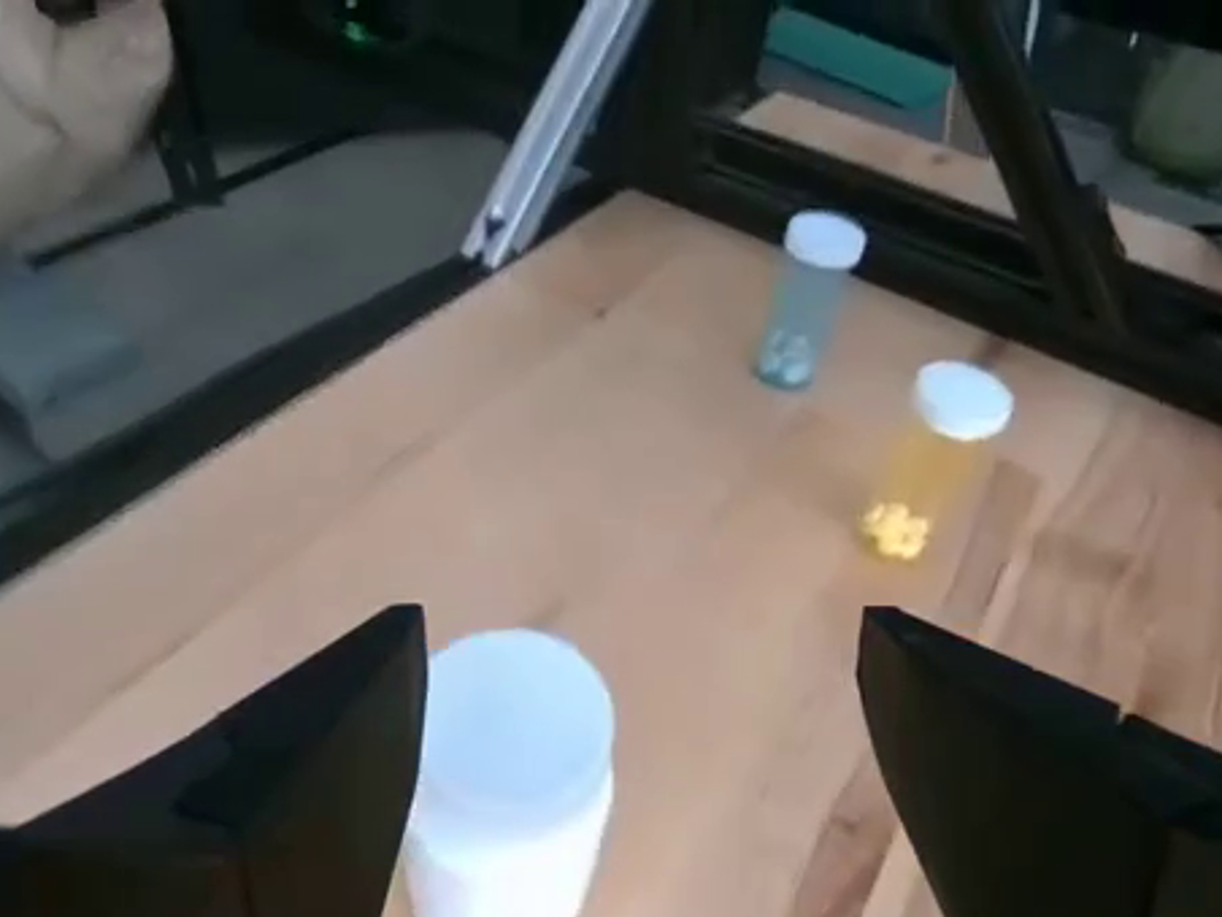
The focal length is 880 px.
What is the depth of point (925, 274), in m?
0.386
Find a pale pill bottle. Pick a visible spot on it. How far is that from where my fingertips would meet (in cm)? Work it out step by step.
Where the fingertips would meet: pixel (656, 637), depth ≈ 10.9 cm
Pale pill bottle: pixel (963, 401), depth ≈ 23.8 cm
Forward = object depth − fingertip depth = 23.8 − 10.9 = 12.9 cm
Right of the fingertips ≈ 9.6 cm
Down from the fingertips ≈ -4.2 cm
Distance = √(forward² + right² + down²) = √(12.9² + 9.6² + (-4.2)²) = 16.6 cm
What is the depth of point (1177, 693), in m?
0.251
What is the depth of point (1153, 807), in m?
0.060
